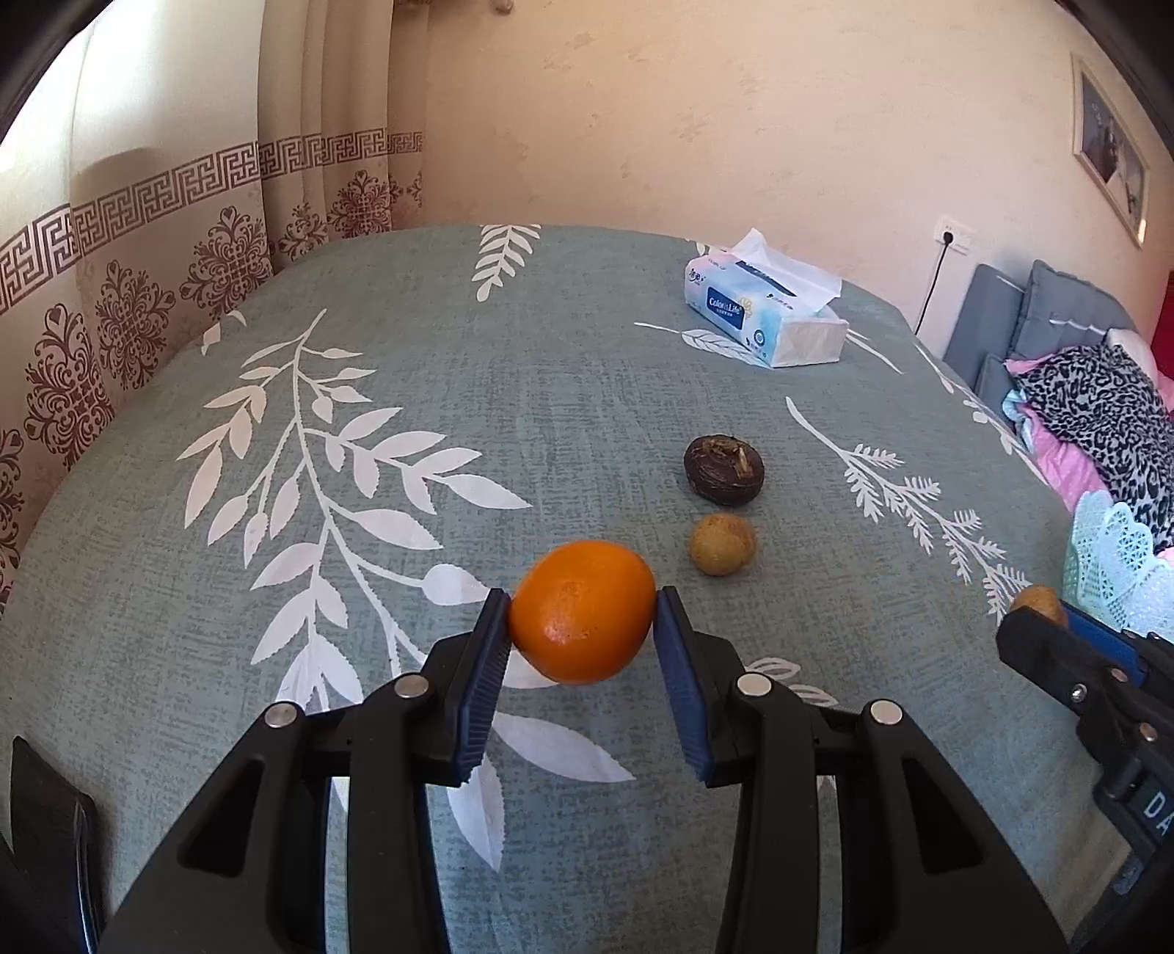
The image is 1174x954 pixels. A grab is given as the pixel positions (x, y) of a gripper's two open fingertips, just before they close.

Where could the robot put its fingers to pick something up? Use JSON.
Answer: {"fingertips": [[669, 513], [771, 590]]}

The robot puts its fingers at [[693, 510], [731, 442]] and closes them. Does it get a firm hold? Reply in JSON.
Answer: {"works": true}

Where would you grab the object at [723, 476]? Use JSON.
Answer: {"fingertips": [[661, 492], [776, 463]]}

